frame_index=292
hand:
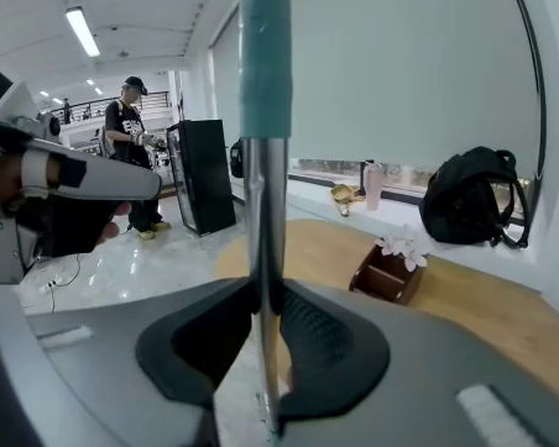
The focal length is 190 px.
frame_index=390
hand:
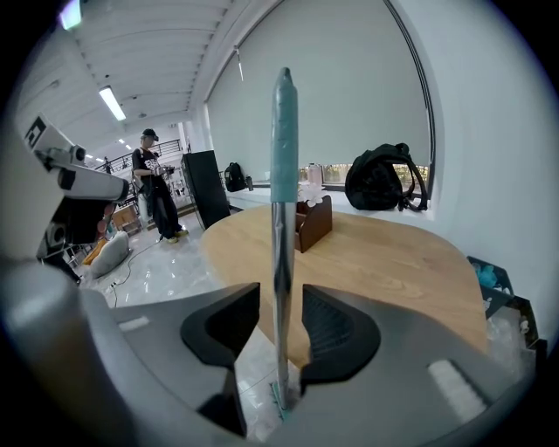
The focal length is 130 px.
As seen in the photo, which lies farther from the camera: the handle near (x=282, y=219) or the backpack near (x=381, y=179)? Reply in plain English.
I think the backpack.
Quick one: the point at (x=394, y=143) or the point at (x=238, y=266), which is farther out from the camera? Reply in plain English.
The point at (x=394, y=143) is more distant.
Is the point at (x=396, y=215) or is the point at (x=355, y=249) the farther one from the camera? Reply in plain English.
The more distant is the point at (x=396, y=215).
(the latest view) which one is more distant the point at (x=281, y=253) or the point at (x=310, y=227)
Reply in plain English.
The point at (x=310, y=227) is further away.
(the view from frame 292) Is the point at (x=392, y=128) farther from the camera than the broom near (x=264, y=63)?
yes
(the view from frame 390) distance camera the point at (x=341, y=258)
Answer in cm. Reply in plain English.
Its depth is about 29.4 cm.
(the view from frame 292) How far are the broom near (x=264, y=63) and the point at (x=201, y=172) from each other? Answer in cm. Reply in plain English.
Close to 174.0 cm.
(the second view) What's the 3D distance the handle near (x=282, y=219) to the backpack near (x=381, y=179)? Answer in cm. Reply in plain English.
69.3 cm
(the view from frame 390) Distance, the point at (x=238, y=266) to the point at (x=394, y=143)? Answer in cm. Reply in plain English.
About 102.9 cm.
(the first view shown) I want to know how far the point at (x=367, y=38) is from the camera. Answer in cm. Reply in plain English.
It's about 67.9 cm away.
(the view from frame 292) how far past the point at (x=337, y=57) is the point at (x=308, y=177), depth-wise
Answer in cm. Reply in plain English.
75.6 cm behind.
